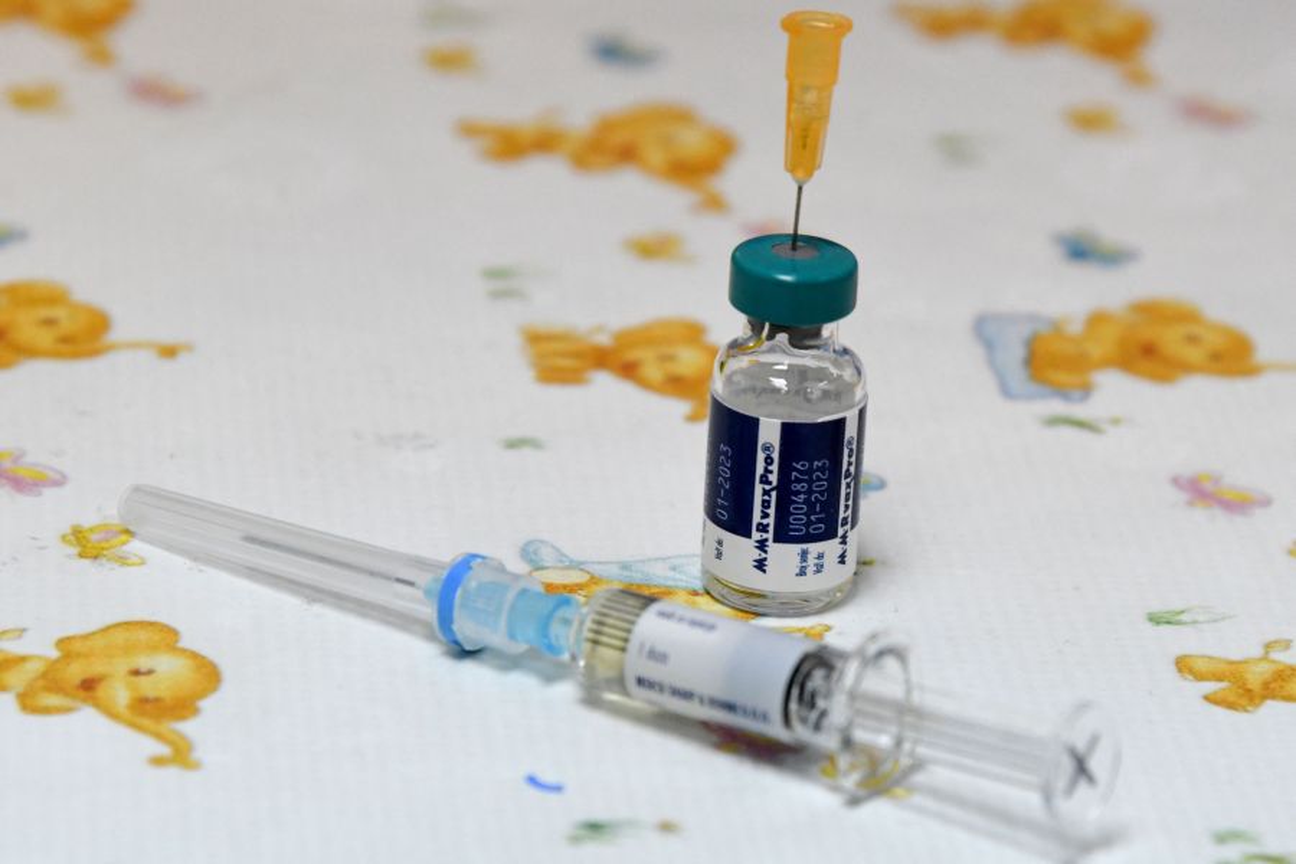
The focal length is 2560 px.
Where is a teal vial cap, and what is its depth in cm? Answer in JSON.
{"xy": [792, 280], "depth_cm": 26.1}
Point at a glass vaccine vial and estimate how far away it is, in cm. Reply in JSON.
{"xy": [785, 434], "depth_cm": 26.8}
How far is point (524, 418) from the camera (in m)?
0.33
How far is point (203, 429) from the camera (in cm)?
31.8
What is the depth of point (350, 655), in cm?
27.2
